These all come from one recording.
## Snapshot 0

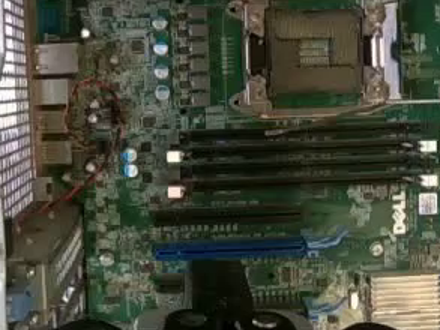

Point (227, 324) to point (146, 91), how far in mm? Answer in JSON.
{"answer_mm": 251}

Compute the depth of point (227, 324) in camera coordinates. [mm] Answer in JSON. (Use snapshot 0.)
{"answer_mm": 119}

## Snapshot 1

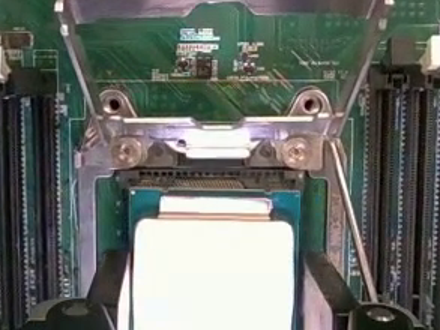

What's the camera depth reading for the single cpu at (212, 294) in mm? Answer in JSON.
{"answer_mm": 148}

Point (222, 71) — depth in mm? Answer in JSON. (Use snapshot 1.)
{"answer_mm": 167}

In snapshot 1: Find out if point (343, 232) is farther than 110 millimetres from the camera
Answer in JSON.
{"answer": true}

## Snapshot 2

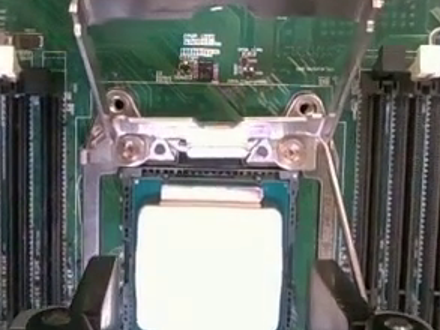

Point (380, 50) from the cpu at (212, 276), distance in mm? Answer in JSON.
{"answer_mm": 80}

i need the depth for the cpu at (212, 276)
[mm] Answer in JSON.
{"answer_mm": 177}

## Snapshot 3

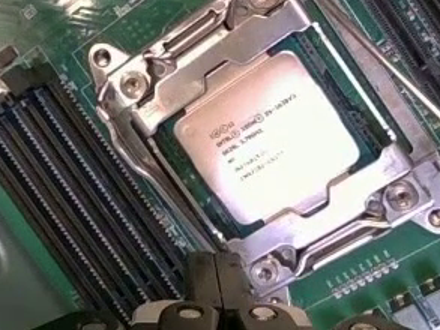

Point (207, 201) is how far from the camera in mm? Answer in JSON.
{"answer_mm": 184}

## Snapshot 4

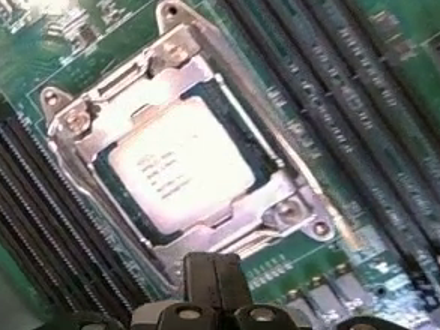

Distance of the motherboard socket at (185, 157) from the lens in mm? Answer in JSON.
{"answer_mm": 212}

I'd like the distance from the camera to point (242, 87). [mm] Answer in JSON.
{"answer_mm": 207}

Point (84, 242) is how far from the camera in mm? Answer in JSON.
{"answer_mm": 232}

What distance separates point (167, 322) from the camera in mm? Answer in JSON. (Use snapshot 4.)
{"answer_mm": 109}

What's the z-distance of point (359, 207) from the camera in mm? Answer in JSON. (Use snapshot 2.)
{"answer_mm": 182}

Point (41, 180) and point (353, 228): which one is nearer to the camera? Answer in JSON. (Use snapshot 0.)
{"answer": "point (41, 180)"}

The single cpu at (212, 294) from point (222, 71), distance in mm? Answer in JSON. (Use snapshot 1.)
{"answer_mm": 61}

